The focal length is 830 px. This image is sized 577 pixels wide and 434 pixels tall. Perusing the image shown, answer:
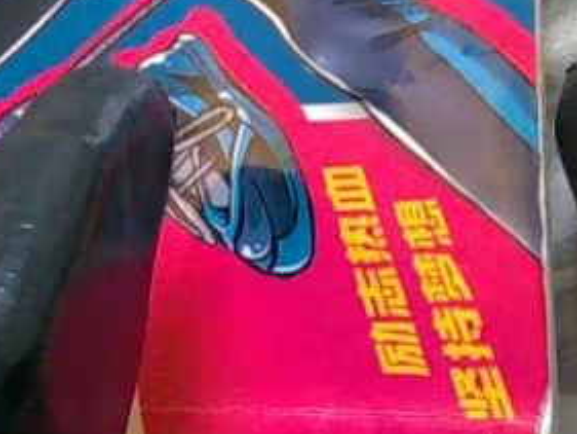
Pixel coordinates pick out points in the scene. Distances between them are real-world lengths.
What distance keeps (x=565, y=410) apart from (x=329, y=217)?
0.128 feet

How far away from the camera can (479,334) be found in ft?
0.314

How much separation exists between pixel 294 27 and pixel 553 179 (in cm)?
4.2

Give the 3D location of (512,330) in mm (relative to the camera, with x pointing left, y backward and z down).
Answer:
(-26, -94, 13)

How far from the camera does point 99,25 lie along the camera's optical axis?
12.9cm

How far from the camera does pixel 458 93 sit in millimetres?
105

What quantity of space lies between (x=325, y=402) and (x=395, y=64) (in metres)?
0.045

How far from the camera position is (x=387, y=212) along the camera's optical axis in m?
0.104

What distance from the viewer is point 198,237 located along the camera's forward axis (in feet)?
0.373

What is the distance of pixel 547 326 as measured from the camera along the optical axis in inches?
3.68

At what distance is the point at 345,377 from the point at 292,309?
0.011 m

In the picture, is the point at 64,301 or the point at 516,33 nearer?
the point at 64,301

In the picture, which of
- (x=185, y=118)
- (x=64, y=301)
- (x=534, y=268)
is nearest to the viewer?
(x=64, y=301)

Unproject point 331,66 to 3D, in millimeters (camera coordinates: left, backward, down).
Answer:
(-6, -113, -21)

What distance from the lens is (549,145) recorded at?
0.107 m

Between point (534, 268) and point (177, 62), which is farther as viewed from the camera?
point (177, 62)

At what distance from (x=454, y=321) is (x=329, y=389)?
18 mm

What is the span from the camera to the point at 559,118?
10.4cm

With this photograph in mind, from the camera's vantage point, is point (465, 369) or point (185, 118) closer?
point (465, 369)

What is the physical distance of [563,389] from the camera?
103mm

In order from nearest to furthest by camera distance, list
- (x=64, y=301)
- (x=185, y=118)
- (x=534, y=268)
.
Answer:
(x=64, y=301)
(x=534, y=268)
(x=185, y=118)

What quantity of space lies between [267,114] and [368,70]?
0.050 feet

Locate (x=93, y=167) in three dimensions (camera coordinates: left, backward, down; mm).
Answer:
(16, -70, -4)
